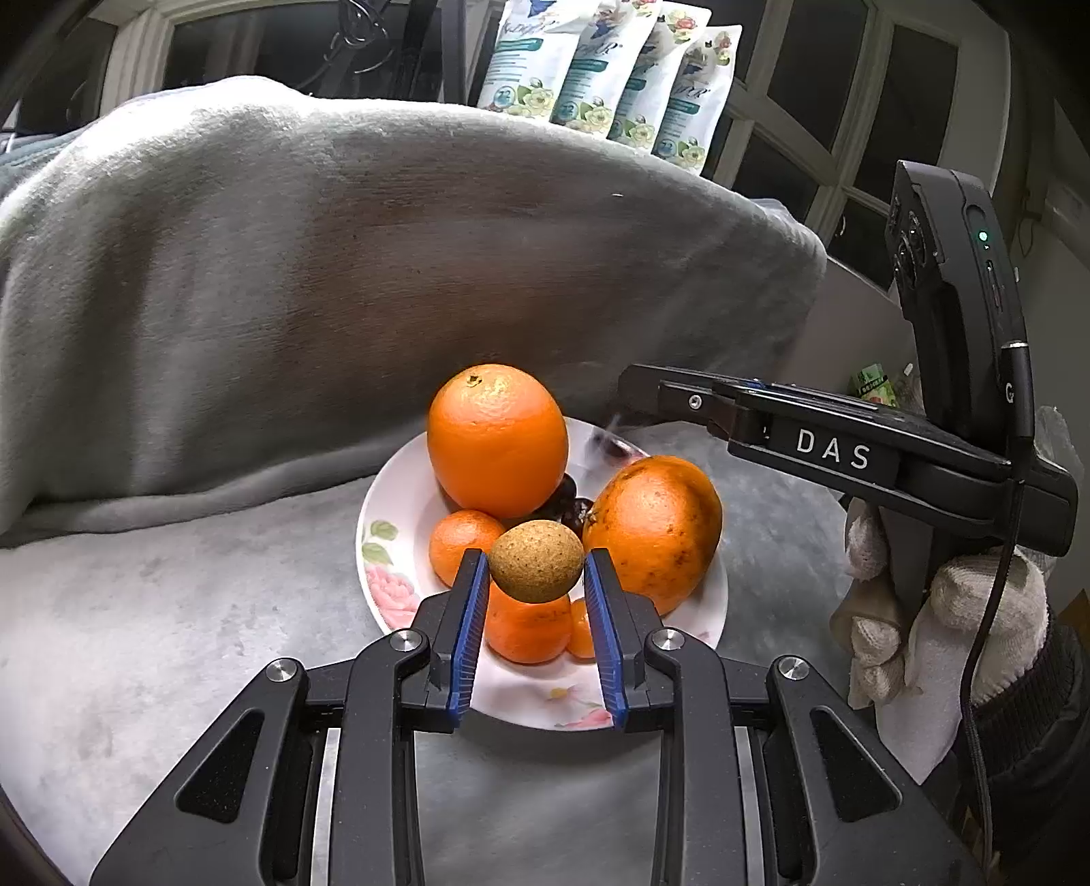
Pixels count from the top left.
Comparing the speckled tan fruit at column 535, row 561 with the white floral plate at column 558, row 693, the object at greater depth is the white floral plate.
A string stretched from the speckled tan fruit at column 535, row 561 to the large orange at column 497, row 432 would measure 6.6 cm.
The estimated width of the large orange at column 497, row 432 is 6.0 cm.
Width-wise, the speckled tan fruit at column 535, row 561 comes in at 2.7 cm.
